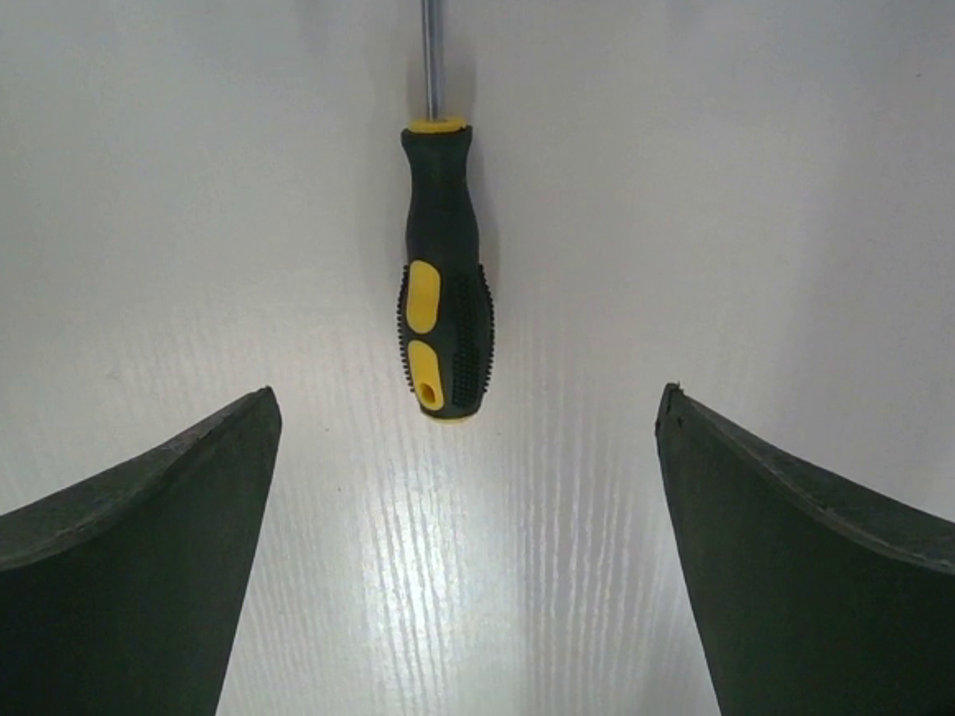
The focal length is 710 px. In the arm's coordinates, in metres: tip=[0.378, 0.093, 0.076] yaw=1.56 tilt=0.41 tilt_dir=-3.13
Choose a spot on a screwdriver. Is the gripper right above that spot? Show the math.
Screwdriver: at (445, 297)
Where the gripper would land: (468, 310)
Gap right in the picture ≈ -0.006 m
Gap up in the picture ≈ 0.004 m
Picture right, in the arm's axes = (cos(yaw), sin(yaw)) = (cos(1.56), sin(1.56)) = (0.011, 1.000)
Picture up, in the arm's axes = (-sin(yaw), cos(yaw)) = (-1.000, 0.011)
Move = gap right × picture right + gap up × picture up = -0.006 × (0.011, 1.000) + 0.004 × (-1.000, 0.011) = (-0.004, -0.006) m
New position = tip + move = (0.378, 0.093) + (-0.004, -0.006) = (0.374, 0.087) m
Length of the move = √((-0.004)² + (-0.006)²) = 0.007 m
Lined up (within 0.02 m)? 0.007 < 0.02, so yes
